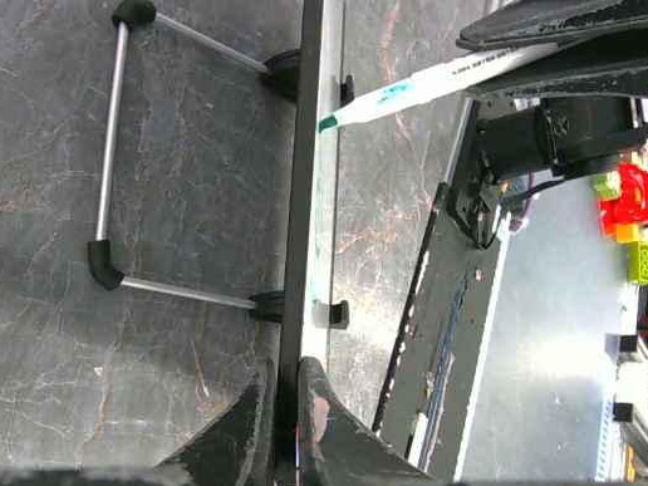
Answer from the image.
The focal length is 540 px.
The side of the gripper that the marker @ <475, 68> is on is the right.
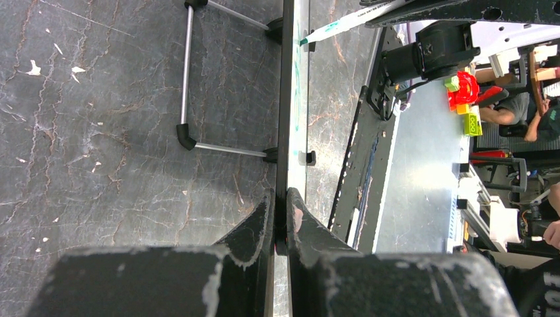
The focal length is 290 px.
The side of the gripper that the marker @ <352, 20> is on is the right.
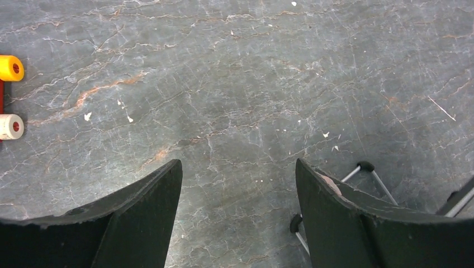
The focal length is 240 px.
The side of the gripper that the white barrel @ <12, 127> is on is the left.
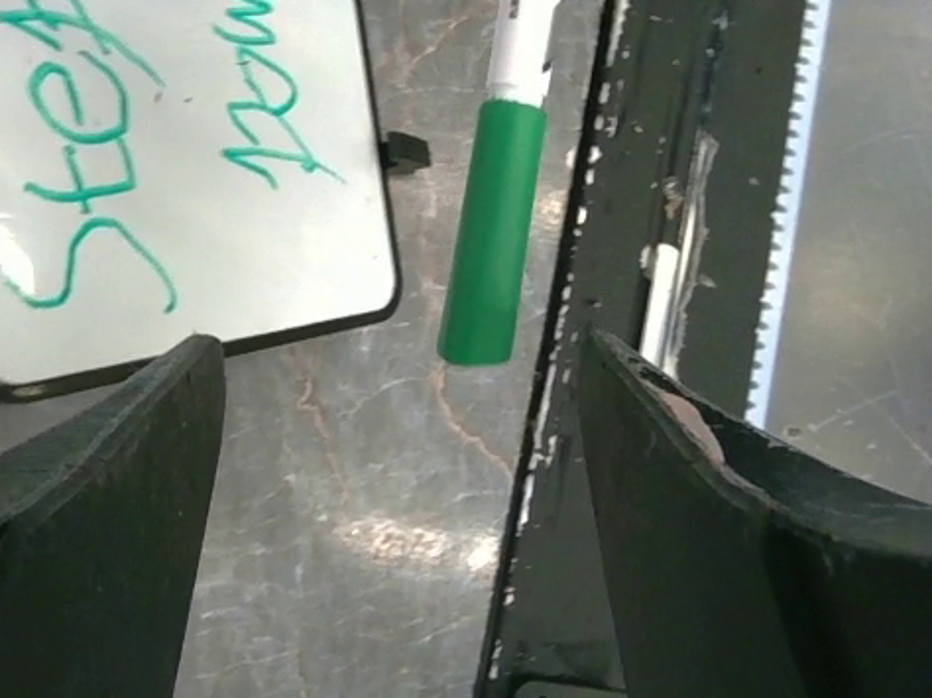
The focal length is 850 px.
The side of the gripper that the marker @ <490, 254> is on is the right.
